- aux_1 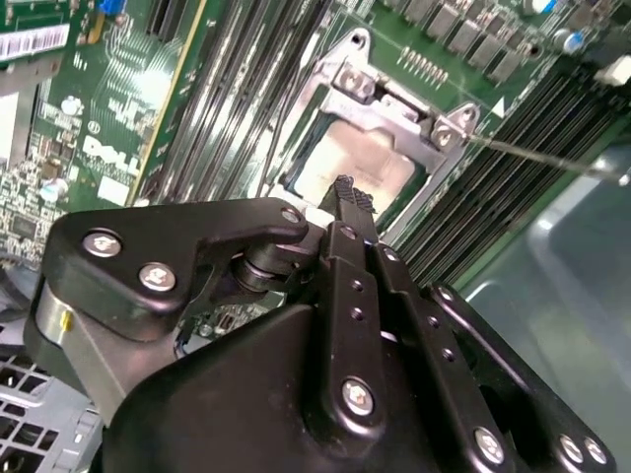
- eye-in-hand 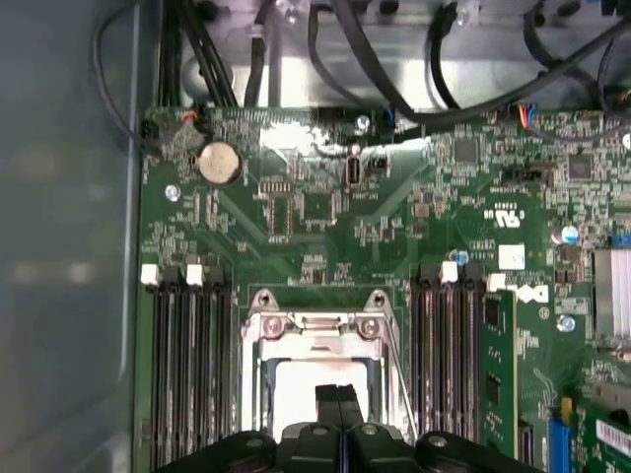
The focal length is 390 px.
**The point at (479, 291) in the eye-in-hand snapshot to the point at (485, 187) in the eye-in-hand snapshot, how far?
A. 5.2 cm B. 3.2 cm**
A.

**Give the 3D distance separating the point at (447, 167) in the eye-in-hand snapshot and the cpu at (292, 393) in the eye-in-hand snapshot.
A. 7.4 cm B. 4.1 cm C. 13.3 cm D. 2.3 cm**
C.

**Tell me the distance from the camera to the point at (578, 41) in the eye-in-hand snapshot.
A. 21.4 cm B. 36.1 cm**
A.

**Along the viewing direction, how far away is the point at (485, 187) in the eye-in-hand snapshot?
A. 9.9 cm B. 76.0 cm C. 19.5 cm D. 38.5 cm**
C.

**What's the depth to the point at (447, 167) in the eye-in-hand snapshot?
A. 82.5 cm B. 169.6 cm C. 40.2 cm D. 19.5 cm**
D.

